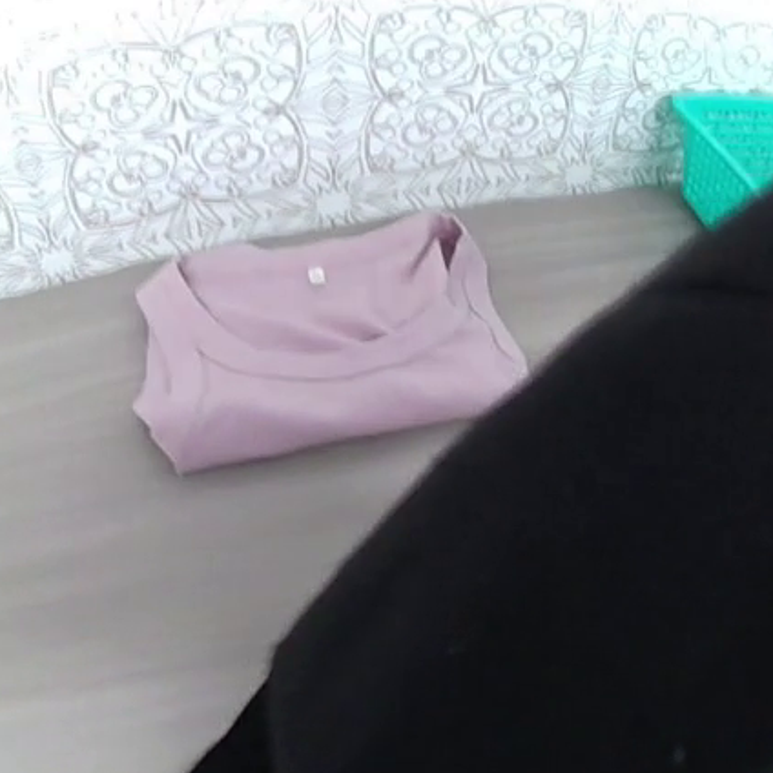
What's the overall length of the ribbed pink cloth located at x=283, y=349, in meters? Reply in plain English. Measured along its longest side, the ribbed pink cloth located at x=283, y=349 is about 0.264 m.
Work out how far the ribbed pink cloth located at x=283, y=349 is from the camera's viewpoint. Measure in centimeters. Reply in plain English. The range from the camera to the ribbed pink cloth located at x=283, y=349 is 52.7 cm.
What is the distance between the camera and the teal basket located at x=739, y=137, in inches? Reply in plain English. The z-distance from the camera to the teal basket located at x=739, y=137 is 25.9 in.
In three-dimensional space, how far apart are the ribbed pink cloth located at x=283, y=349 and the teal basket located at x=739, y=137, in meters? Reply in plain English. The distance of the ribbed pink cloth located at x=283, y=349 from the teal basket located at x=739, y=137 is about 0.529 m.
